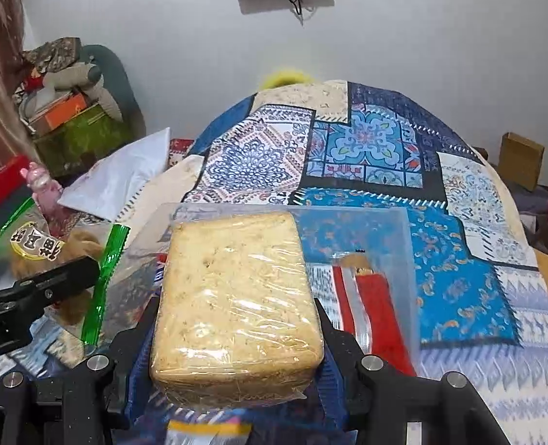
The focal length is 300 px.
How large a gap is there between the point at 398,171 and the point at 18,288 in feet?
1.599

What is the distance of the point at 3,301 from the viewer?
0.306ft

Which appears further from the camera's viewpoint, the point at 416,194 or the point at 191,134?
the point at 191,134

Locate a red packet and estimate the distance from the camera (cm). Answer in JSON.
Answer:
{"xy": [372, 309], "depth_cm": 16.8}

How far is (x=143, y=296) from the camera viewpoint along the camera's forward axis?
0.308 m

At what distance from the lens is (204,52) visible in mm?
1274

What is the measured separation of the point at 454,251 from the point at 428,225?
50 mm

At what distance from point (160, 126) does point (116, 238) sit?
1636 mm

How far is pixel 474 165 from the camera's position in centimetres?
44.2

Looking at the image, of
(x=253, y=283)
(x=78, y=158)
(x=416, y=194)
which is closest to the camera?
(x=253, y=283)

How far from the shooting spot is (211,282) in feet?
0.343

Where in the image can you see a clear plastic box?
(367, 246)

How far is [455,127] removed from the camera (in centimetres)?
118.7

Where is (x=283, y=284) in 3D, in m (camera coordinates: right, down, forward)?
(0.004, 0.022, 0.104)

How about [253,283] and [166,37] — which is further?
[166,37]

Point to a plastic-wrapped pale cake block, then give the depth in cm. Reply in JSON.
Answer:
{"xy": [236, 299], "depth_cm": 9.9}

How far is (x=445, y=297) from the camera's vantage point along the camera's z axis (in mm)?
252

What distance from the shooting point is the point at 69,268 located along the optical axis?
134mm

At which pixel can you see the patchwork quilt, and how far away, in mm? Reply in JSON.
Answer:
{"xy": [459, 289], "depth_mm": 253}

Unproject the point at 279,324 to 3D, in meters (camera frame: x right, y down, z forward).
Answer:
(0.002, 0.032, 0.091)

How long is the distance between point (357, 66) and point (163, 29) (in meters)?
0.961
